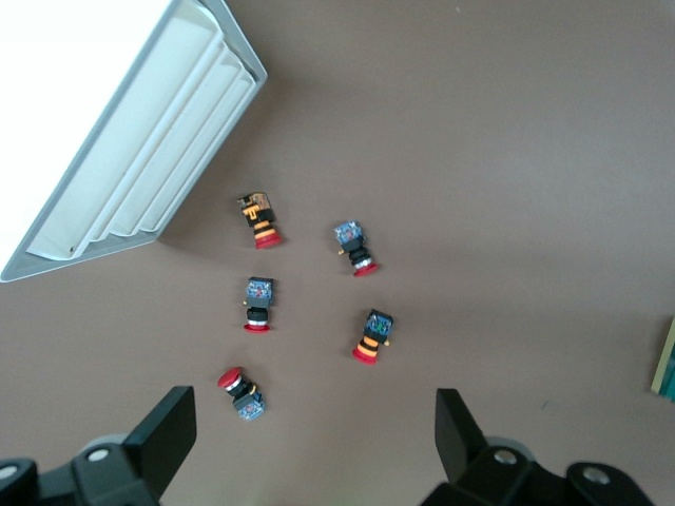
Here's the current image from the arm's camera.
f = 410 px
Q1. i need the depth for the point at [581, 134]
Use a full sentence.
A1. From the viewpoint of this photo, the point at [581, 134] is 58.1 cm away.

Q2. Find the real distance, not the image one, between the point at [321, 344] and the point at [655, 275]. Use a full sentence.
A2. The direct distance between the point at [321, 344] and the point at [655, 275] works out to 51.9 cm.

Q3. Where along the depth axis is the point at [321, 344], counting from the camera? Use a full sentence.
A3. Along the camera's viewing axis, the point at [321, 344] is 62.8 cm out.

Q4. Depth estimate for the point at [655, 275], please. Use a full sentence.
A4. The distance between the lens and the point at [655, 275] is 61.5 cm.

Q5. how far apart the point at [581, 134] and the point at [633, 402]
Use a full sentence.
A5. The distance of the point at [581, 134] from the point at [633, 402] is about 43.1 cm.

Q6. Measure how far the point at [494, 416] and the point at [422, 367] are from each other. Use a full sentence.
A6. The Euclidean distance from the point at [494, 416] to the point at [422, 367] measures 14.6 cm.

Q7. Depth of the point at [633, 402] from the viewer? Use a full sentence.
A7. The point at [633, 402] appears at a camera distance of 64.8 cm.

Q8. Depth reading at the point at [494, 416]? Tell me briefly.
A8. The depth of the point at [494, 416] is 65.0 cm.

